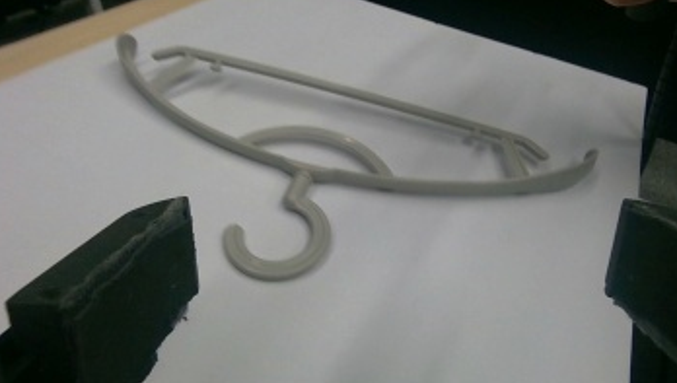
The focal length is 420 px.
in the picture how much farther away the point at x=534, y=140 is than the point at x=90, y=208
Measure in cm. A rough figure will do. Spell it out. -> Nine centimetres.
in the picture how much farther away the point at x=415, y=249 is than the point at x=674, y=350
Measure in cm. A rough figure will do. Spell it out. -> Twenty-one centimetres.
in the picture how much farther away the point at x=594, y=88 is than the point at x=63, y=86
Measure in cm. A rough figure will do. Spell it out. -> Seven centimetres.
